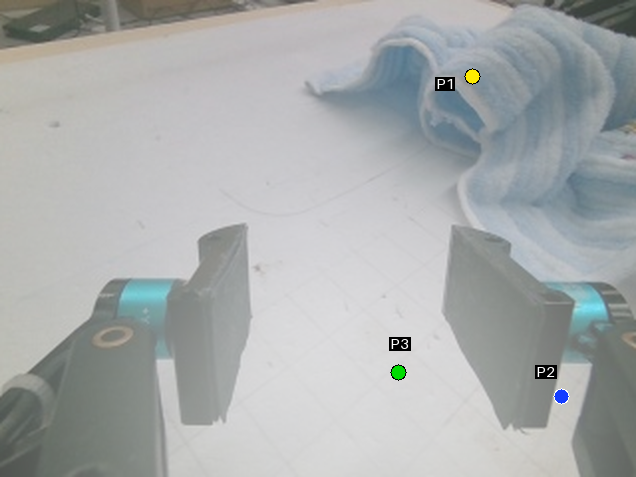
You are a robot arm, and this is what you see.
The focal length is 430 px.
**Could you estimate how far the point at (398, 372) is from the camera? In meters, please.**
0.150 m.

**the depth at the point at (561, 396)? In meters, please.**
0.150 m.

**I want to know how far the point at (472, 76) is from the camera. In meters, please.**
0.217 m.

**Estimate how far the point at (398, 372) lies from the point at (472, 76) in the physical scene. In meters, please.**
0.153 m.

